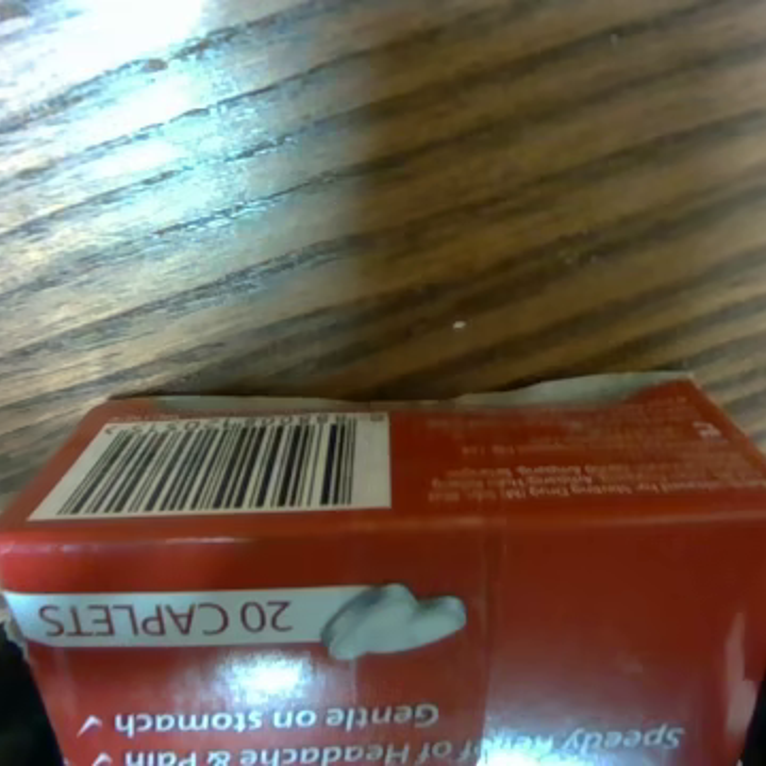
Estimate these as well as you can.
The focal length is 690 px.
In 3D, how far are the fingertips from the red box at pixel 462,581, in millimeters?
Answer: 40 millimeters.
